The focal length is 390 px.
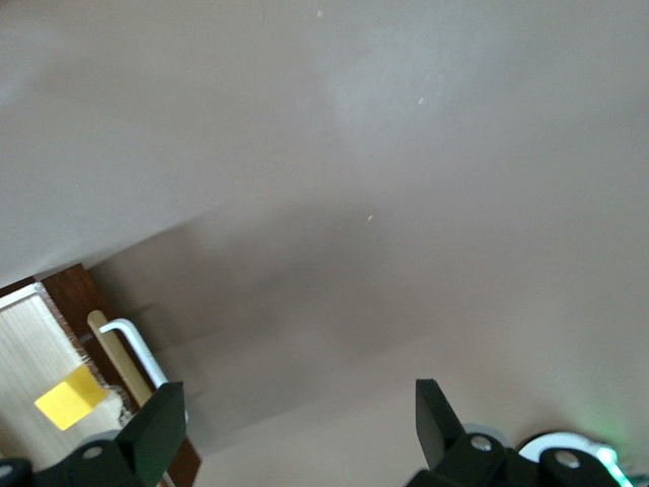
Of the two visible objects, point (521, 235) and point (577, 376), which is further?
point (577, 376)

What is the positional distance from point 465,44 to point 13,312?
0.670 metres

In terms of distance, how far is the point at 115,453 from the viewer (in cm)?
10.3

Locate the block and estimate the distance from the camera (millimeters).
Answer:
[70, 397], 460 millimeters

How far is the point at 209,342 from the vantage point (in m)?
0.624

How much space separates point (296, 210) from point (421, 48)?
0.892 ft

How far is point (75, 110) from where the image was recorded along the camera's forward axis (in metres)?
0.542

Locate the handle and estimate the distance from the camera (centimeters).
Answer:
(145, 355), 47.1 centimeters

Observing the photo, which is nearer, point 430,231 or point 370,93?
point 370,93

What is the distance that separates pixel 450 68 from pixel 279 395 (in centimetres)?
55.1

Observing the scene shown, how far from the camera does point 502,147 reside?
0.535m

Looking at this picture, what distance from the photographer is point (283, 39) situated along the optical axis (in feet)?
1.679

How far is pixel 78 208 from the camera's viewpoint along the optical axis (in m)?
0.576

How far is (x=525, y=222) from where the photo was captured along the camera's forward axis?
21.99 inches

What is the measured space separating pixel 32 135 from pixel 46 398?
35.9 centimetres

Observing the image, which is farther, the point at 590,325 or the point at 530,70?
the point at 590,325

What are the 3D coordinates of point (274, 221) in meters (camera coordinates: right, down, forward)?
(-0.077, -0.034, 0.572)

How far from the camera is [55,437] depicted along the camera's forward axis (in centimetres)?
52.9

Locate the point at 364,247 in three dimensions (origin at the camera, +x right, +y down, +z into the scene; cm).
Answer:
(5.5, 0.3, 57.6)
